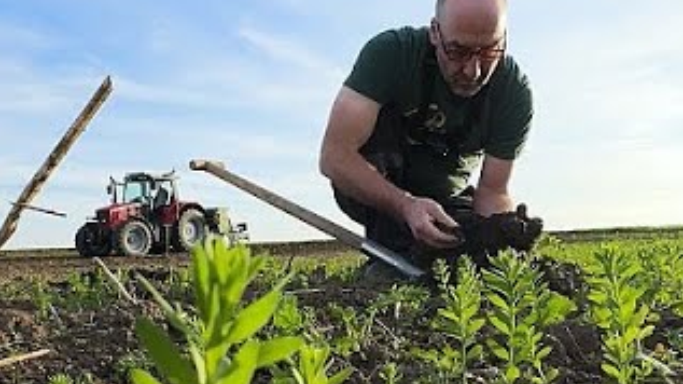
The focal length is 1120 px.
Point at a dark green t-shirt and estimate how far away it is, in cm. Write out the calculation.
Position in the image: (442, 111)
Edges: (358, 52), (513, 158)
Size in pixels = √((513 - 358)² + (158 - 52)²) = 188 px
True size ≈ 33.8 cm
Distance = focal length · true size / size in pixels = 1120 · 33.8 / 188 = 201.4 cm
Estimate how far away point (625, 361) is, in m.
0.859
